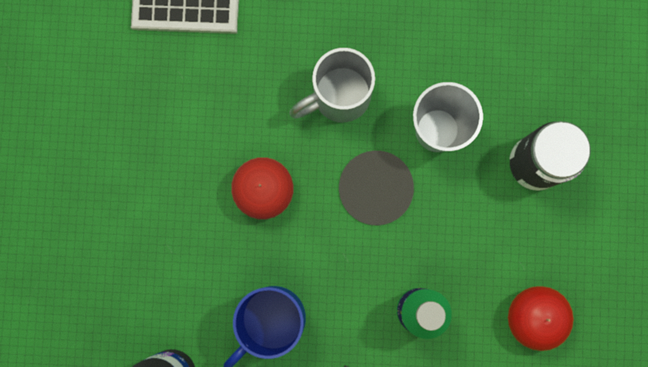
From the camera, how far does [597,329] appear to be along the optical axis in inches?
45.45

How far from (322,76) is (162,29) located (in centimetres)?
20.7

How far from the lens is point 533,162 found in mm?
1053

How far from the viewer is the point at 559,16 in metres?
1.19

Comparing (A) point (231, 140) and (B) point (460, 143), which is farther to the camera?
(A) point (231, 140)

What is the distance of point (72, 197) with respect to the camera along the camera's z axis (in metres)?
1.17

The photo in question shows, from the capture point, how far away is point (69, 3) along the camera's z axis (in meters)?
1.20

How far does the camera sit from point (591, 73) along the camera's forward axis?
1183 mm

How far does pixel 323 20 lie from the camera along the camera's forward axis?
3.907 feet

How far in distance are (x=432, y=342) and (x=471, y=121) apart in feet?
0.89

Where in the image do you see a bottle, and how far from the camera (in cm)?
[424, 313], 101.8 cm

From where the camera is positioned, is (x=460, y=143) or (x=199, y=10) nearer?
(x=460, y=143)

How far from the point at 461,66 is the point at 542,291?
293 mm

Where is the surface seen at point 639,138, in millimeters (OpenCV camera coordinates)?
(388, -55, 1175)

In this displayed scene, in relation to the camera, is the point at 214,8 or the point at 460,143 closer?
the point at 460,143

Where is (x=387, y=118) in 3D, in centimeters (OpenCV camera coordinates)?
(7.9, -8.1, 117.9)

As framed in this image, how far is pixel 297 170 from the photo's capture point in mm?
1174

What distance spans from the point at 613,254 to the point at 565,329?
0.430 feet

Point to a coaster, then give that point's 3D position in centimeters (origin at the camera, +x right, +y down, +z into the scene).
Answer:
(376, 187), at (6.4, 0.5, 116.8)
